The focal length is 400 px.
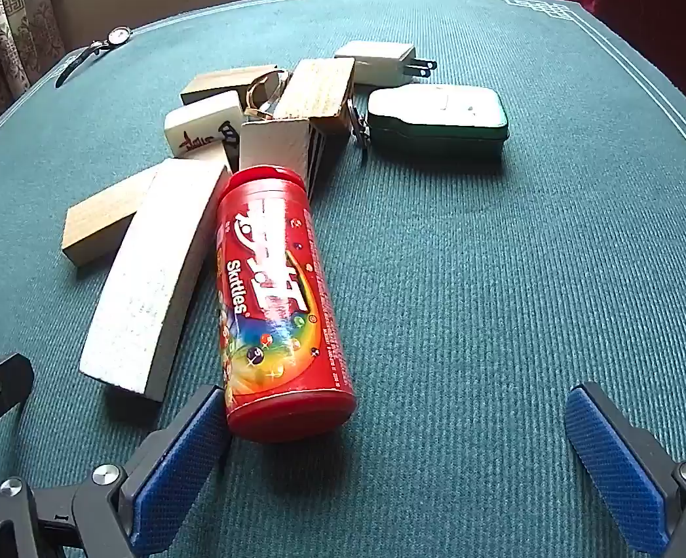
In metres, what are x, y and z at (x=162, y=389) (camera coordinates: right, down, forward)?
(-0.059, 0.035, 0.118)

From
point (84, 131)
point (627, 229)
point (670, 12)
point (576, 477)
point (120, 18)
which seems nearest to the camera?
point (576, 477)

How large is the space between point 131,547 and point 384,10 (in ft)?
1.363

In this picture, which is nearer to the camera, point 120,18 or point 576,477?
point 576,477

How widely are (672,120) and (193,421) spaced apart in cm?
31.1

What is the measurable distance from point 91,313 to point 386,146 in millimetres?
152

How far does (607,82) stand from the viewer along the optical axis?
0.220 metres

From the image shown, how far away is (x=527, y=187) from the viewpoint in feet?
0.517

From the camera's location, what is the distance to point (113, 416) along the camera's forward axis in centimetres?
11.8

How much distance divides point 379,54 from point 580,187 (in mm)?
132

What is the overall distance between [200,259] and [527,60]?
0.260 meters

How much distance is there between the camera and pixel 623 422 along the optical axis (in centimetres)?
7.5

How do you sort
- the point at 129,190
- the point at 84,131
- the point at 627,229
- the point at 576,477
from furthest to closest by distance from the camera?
the point at 84,131, the point at 129,190, the point at 627,229, the point at 576,477

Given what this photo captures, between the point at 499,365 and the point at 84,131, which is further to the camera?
the point at 84,131

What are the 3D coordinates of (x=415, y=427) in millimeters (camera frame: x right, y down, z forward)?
(20, 42, 106)

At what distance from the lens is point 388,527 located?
0.091 m

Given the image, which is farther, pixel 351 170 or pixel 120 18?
pixel 120 18

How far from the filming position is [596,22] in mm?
314

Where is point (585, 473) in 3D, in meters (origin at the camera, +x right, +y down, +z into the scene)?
(0.066, 0.056, 0.089)

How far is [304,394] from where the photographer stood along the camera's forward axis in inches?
3.57

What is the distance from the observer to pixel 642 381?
0.101 m

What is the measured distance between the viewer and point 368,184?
168mm

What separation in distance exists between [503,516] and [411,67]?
0.706 ft
